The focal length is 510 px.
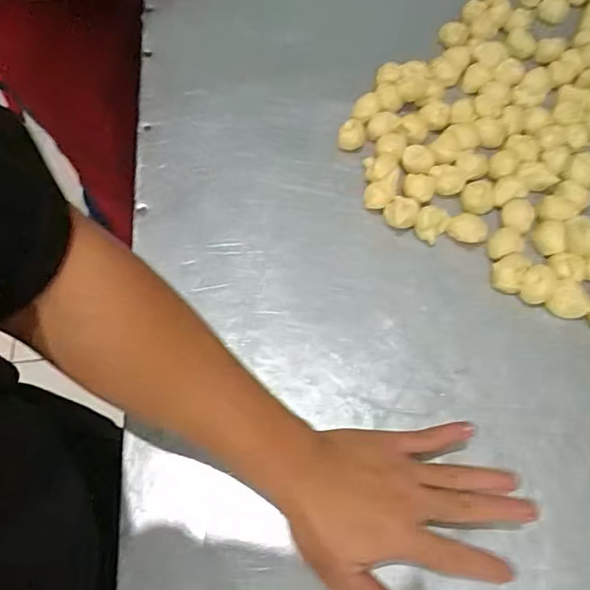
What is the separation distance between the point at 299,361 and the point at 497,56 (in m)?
0.407

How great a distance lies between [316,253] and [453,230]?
13.0cm

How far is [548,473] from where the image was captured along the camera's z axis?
0.393 meters

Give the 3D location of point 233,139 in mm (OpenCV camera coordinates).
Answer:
(-66, -166, 542)

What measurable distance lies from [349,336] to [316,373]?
0.046 m

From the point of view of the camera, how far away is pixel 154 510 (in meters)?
0.382

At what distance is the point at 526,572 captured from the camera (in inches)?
14.28

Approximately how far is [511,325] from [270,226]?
23.9cm

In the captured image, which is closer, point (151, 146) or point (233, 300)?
point (233, 300)

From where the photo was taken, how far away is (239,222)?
1.620 ft

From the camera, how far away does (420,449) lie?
367 mm

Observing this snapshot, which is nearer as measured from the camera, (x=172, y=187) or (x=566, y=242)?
(x=566, y=242)

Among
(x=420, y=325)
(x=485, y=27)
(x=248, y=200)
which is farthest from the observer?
(x=485, y=27)

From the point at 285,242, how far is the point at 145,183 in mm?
161

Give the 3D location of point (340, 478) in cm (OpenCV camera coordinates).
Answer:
(3.0, 12.0, 33.2)

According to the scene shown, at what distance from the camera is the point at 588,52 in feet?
1.817

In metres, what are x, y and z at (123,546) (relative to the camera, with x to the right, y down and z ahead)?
(-0.124, 0.182, 0.368)

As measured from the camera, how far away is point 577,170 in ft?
1.615

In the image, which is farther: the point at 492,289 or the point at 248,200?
the point at 248,200

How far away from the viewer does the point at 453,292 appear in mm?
464

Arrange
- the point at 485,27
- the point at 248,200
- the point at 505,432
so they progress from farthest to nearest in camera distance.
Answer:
the point at 485,27, the point at 248,200, the point at 505,432

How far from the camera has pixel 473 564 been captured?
1.099 ft

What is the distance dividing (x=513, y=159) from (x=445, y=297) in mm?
166
